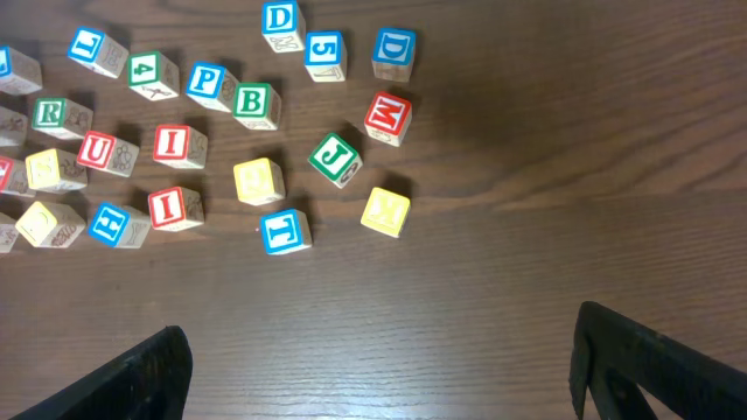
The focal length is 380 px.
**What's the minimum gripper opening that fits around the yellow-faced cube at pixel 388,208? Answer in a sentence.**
Edge to edge, the yellow-faced cube at pixel 388,208 spans 3.2 cm.

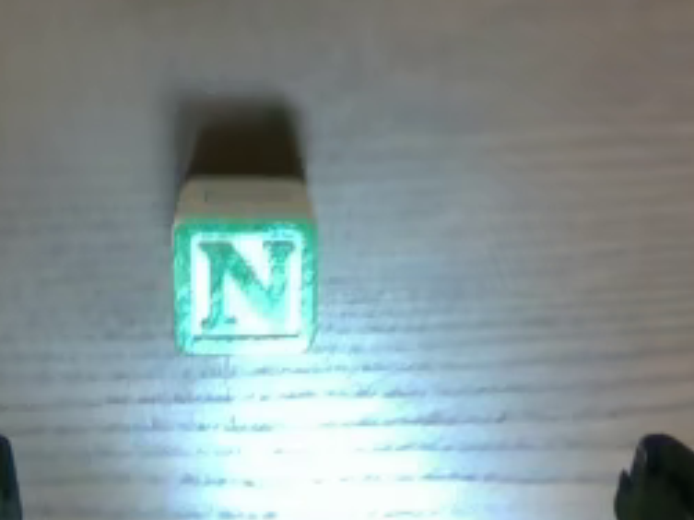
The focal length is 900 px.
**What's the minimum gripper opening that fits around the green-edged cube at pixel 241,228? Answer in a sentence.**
Edge to edge, the green-edged cube at pixel 241,228 spans 2.9 cm.

